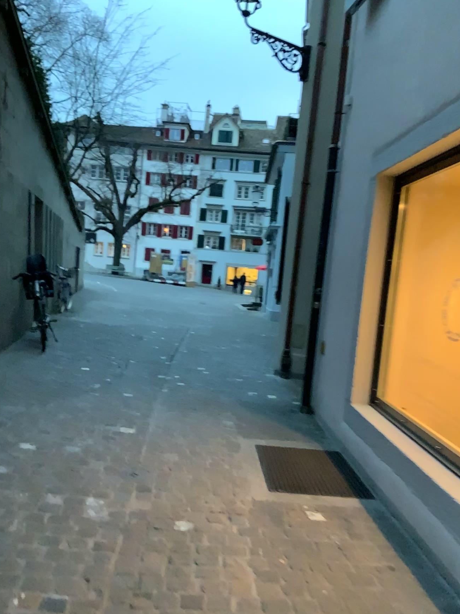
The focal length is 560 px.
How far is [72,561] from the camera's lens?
2.30 metres

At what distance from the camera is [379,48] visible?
4115 mm

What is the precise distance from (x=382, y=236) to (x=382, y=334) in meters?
0.72

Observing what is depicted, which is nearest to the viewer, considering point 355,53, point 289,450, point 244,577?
point 244,577

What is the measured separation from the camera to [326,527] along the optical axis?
287 cm

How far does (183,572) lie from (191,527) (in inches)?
16.0

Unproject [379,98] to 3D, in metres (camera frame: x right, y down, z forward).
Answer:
(1.05, -1.47, 4.00)

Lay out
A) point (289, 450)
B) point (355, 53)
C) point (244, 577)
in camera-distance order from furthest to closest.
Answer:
1. point (355, 53)
2. point (289, 450)
3. point (244, 577)

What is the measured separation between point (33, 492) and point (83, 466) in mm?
467

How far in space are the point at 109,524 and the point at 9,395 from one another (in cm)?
234

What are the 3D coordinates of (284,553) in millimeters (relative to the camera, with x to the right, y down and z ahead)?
(246, 1119, 2554)

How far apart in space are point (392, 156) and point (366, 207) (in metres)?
0.66

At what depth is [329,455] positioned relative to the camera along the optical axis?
13.4ft

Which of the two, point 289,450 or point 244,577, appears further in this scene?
point 289,450

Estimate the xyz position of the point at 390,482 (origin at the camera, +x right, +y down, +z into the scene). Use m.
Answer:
(0.89, 0.97, 3.13)

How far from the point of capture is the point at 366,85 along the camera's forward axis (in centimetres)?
438

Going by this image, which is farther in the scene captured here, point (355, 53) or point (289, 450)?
point (355, 53)

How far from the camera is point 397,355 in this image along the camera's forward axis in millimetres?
4166

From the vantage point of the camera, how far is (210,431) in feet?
14.4

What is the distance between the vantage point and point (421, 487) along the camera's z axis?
2786 mm

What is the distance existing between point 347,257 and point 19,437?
109 inches

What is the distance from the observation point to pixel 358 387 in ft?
13.9
